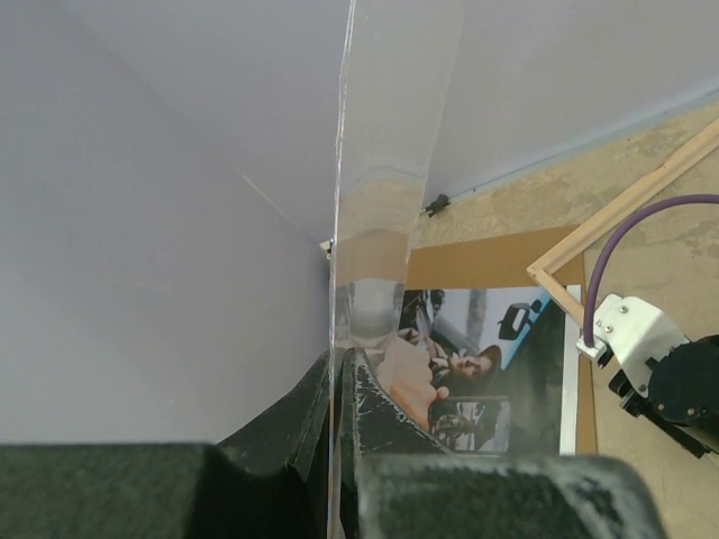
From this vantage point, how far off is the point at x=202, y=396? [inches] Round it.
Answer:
21 in
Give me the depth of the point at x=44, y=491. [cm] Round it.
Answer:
3 cm
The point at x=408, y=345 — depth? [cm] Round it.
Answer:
69 cm
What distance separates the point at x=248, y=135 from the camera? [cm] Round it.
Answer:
70 cm
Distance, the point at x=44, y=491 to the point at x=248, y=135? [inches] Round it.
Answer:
28 in
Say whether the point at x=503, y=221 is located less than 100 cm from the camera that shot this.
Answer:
Yes
